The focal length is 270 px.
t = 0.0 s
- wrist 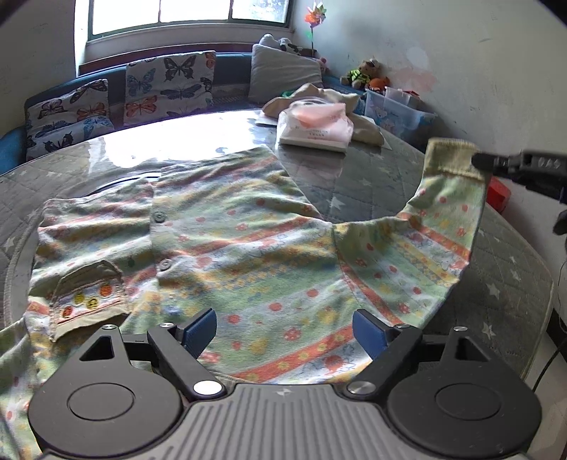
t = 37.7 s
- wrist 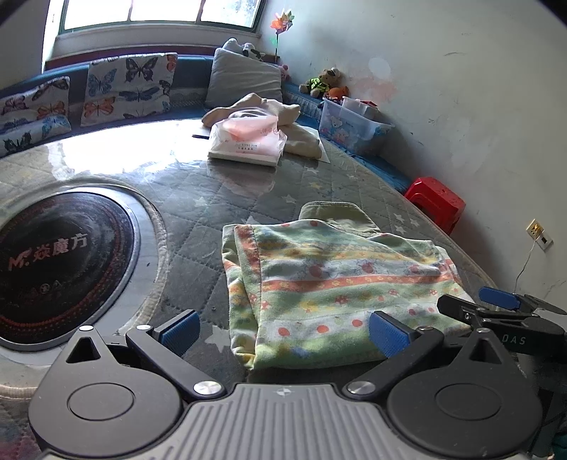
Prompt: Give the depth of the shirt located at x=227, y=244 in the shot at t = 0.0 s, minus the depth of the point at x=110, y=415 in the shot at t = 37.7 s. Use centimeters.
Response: 20.3 centimeters

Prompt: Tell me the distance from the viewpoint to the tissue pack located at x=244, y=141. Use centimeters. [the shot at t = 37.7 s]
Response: approximately 40.7 centimeters

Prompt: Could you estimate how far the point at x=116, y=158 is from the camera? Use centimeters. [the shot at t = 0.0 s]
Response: approximately 35.4 centimeters

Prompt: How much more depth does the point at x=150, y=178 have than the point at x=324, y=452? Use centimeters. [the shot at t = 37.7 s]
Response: approximately 29.8 centimeters

